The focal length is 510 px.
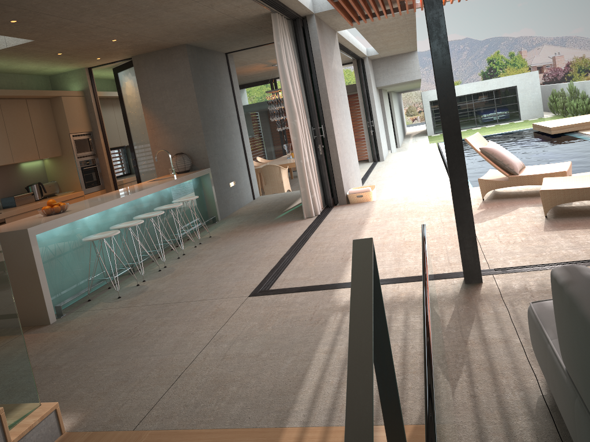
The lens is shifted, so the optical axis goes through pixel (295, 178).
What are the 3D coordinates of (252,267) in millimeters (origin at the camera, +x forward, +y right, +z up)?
(5307, -447, -929)

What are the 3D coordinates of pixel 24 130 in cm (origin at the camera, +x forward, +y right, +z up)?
(768, -408, 72)

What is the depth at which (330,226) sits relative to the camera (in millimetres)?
6661

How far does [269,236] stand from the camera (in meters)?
6.61

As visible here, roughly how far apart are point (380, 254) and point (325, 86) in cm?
356

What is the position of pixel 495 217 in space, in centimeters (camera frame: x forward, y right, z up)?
(560, 220, -44)

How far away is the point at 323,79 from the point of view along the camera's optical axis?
308 inches

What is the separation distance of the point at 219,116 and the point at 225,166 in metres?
0.91

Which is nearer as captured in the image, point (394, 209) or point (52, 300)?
point (52, 300)

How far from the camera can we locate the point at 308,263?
515 centimetres

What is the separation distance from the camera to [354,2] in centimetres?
664

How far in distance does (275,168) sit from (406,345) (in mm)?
8434

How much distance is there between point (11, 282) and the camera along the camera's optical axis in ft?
15.3

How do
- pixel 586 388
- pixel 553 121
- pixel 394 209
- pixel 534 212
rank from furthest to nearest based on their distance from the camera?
pixel 553 121
pixel 394 209
pixel 534 212
pixel 586 388

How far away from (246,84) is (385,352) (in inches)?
638

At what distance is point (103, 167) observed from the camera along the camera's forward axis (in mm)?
8948

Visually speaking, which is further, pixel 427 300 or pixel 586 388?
pixel 586 388

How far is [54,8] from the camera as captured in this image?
5131mm

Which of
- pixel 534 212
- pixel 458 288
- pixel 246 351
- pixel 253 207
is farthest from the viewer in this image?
pixel 253 207

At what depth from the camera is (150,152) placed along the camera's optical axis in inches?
355

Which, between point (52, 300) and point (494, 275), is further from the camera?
point (52, 300)

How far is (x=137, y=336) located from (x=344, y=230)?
120 inches

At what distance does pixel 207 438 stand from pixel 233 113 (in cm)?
790
